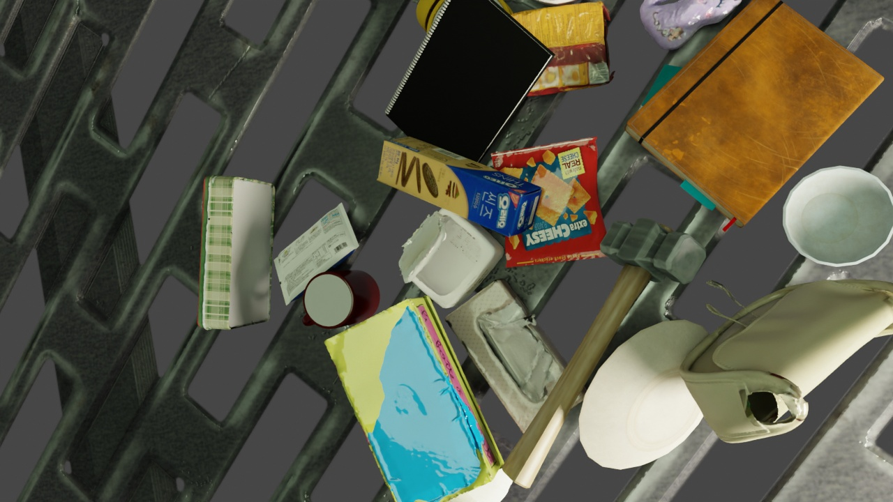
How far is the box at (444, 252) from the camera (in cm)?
78.3
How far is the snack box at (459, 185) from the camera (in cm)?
78.8
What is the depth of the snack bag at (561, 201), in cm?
78.5
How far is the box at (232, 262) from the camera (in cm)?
87.8
